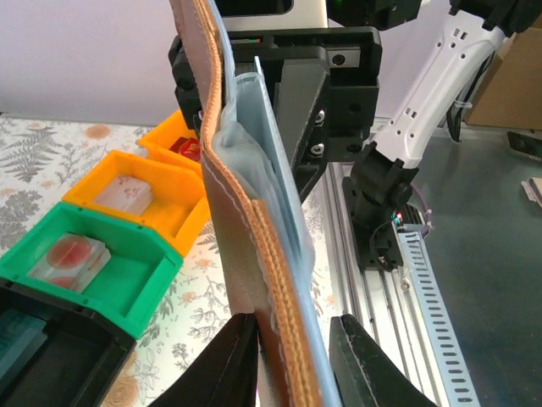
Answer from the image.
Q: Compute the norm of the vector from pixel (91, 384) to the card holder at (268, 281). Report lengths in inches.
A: Just about 15.6in.
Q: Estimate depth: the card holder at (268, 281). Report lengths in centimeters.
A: Looks like 8.2cm.
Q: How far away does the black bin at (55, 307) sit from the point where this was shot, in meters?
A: Approximately 0.411m.
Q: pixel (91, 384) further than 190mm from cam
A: Yes
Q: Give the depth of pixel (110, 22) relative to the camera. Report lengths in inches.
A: I'd say 26.9in.
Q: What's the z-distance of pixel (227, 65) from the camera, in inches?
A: Around 4.4in.
